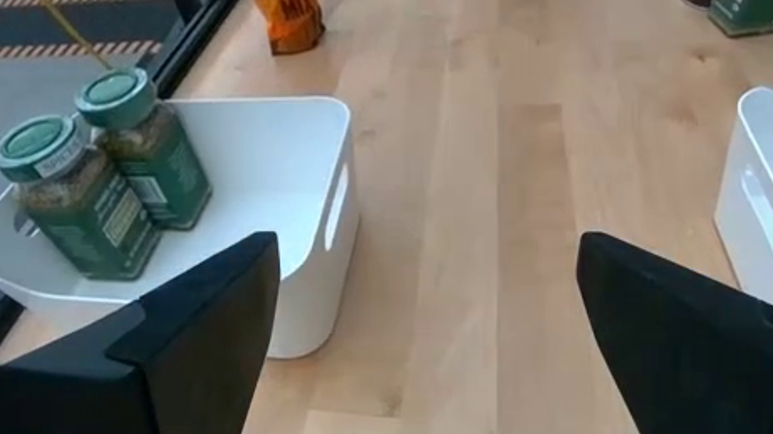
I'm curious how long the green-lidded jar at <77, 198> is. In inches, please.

4.4in

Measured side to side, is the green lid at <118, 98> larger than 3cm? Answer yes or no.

yes

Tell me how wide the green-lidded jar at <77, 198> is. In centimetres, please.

5.3cm

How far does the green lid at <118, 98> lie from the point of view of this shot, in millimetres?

312mm

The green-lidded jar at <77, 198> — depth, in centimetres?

30.0cm

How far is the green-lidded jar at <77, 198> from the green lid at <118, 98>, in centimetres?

6.1cm

